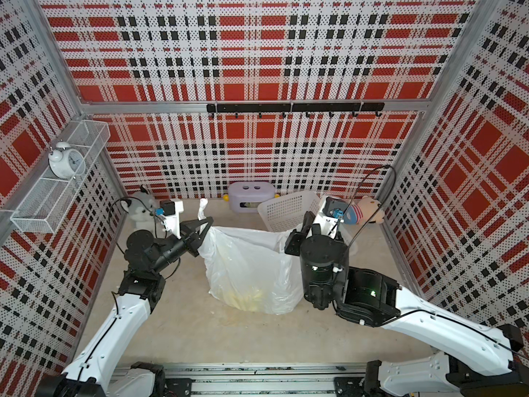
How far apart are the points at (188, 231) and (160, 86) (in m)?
0.55
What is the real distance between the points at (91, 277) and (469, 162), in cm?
131.0
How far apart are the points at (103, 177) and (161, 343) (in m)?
0.70
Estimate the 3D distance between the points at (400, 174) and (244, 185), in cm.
65.3
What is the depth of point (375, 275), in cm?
43.4
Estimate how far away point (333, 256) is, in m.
0.39
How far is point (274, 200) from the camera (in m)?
1.11
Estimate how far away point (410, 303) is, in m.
0.42
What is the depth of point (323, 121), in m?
0.99
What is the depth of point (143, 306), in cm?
54.0
